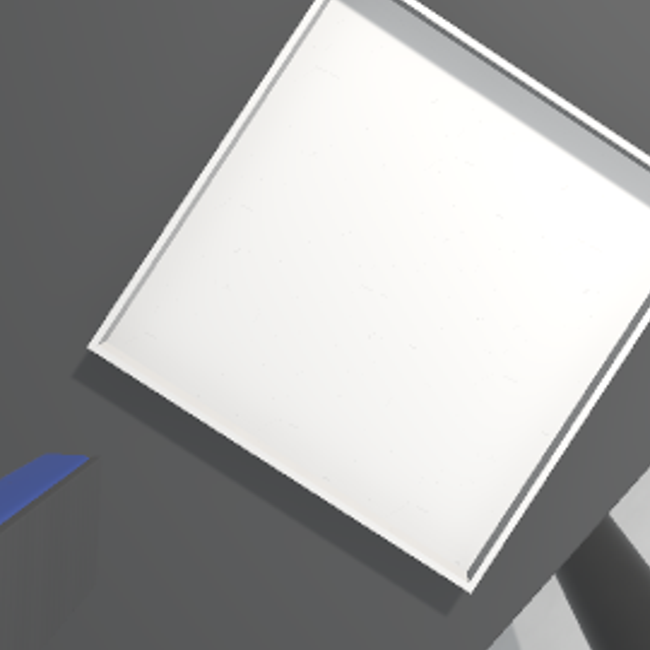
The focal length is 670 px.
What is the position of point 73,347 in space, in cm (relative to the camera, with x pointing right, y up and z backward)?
(-14.9, -1.0, -42.9)

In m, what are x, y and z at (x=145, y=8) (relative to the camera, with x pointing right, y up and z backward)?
(-0.107, 0.190, -0.393)

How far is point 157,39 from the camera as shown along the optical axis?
39.5 cm

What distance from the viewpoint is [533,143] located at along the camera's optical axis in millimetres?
381

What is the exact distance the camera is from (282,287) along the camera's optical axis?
0.409 meters

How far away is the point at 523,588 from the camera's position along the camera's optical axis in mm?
427

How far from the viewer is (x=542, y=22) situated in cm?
37.3

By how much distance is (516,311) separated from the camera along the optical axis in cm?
39.8

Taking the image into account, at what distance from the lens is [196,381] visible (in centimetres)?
42.2

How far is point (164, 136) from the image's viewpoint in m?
0.404
